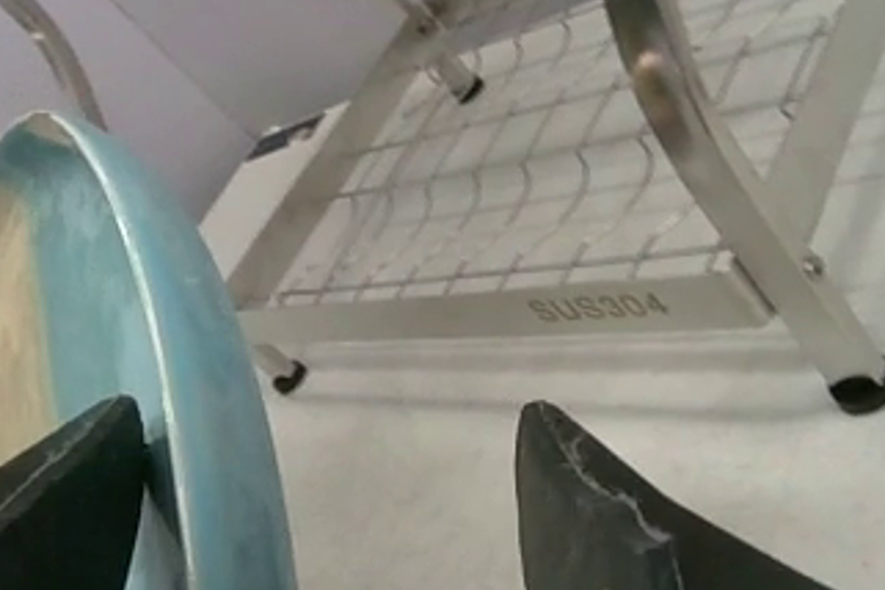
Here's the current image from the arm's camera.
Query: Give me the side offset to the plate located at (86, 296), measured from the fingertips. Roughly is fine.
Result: My estimate is 5 centimetres to the left.
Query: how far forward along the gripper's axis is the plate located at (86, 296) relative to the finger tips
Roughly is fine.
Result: 5 centimetres or so.
